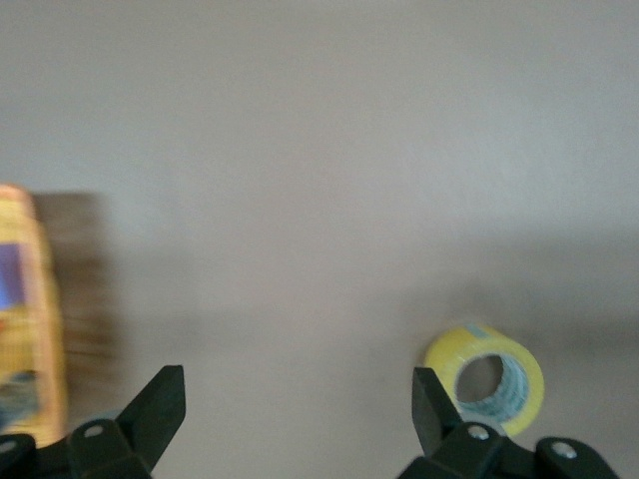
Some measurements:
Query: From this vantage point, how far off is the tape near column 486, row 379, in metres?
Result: Depth: 0.433m.
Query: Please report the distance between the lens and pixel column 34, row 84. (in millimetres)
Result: Estimated at 401mm.
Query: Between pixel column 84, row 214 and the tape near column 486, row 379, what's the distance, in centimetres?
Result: Roughly 47.6cm in a straight line.
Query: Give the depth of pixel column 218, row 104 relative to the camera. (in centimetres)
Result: Depth: 40.8cm.
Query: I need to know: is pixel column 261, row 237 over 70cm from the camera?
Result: nope
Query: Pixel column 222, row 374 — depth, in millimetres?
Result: Maybe 428mm.
